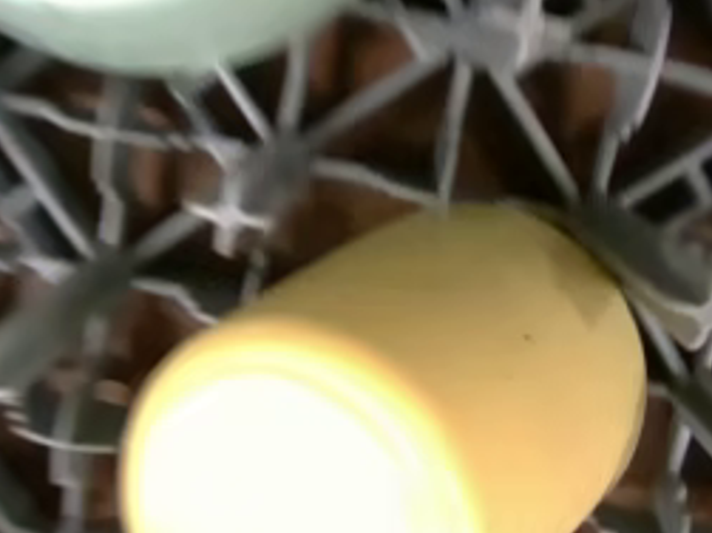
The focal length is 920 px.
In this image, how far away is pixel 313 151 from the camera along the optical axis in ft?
0.72

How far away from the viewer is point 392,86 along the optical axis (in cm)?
21.2

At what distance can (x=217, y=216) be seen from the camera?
20.7 centimetres

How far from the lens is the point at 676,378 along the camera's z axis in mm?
221

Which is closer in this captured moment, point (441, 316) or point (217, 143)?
point (441, 316)

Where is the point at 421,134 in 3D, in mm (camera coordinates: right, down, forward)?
(16, -32, 220)

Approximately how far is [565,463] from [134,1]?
4.23 inches

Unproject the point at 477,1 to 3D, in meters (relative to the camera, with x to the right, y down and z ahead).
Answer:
(0.028, -0.060, 0.209)

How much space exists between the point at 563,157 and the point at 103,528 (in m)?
0.15

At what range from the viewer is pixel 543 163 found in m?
0.22

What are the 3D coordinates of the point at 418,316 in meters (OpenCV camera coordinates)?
(0.010, 0.008, 0.147)

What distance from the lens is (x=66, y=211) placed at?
223 mm

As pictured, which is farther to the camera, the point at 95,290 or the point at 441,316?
the point at 95,290

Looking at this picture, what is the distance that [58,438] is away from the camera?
0.23 metres

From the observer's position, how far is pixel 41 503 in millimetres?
244

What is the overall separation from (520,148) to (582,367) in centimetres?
7.2

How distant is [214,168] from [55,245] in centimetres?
4.5

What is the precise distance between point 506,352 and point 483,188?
3.12 inches

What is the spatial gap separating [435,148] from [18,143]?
0.328ft

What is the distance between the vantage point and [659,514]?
24.1 cm
